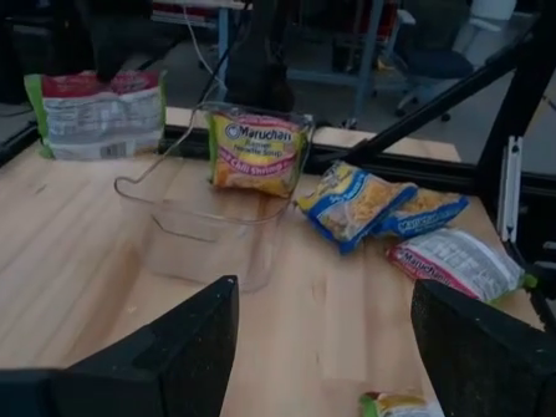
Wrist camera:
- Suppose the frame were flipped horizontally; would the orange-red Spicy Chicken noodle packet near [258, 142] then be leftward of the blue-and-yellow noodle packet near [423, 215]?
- No
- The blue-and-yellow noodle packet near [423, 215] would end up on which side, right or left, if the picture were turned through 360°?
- Right
